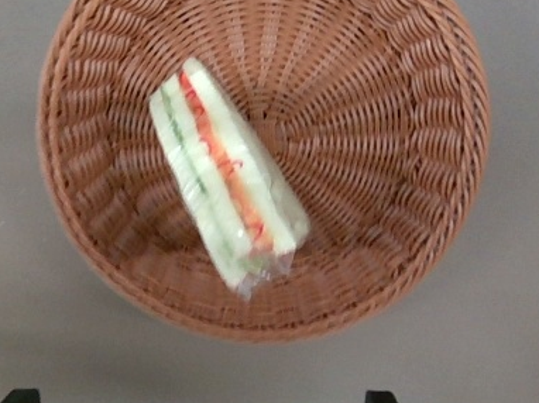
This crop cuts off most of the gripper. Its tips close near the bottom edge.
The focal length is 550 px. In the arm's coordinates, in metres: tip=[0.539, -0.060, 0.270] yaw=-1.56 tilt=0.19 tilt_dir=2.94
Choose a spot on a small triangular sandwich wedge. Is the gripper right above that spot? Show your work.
Small triangular sandwich wedge: pixel (223, 174)
Going straight down, the gripper lands at: (235, 218)
Error right in the image: about -0.008 m
Error up in the image: about 0.020 m
Image right, in the arm's axes = (cos(yaw), sin(yaw)) = (cos(-1.56), sin(-1.56)) = (0.011, -1.000)
Image up, in the arm's axes = (-sin(yaw), cos(yaw)) = (1.000, 0.011)
Move = error right * image right + error up * image up = -0.008 * (0.011, -1.000) + 0.020 * (1.000, 0.011) = (0.020, 0.008) m
Target = tip + move = (0.539, -0.060) + (0.020, 0.008) = (0.559, -0.052) m
Distance to move = sqrt(0.020^2 + 0.008^2) = 0.022 m
Lined up (within 0.02 m)? 0.022 >= 0.02, so no
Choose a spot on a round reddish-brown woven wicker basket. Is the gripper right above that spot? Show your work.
Round reddish-brown woven wicker basket: pixel (387, 59)
Going straight down, the gripper lands at: (235, 218)
Error right in the image: about 0.100 m
Error up in the image: about 0.080 m
Image right, in the arm's axes = (cos(yaw), sin(yaw)) = (cos(-1.56), sin(-1.56)) = (0.011, -1.000)
Image up, in the arm's axes = (-sin(yaw), cos(yaw)) = (1.000, 0.011)
Move = error right * image right + error up * image up = 0.100 * (0.011, -1.000) + 0.080 * (1.000, 0.011) = (0.081, -0.099) m
Target = tip + move = (0.539, -0.060) + (0.081, -0.099) = (0.620, -0.159) m
Distance to move = sqrt(0.081^2 + (-0.099)^2) = 0.128 m
Lined up (within 0.02 m)? 0.128 >= 0.02, so no
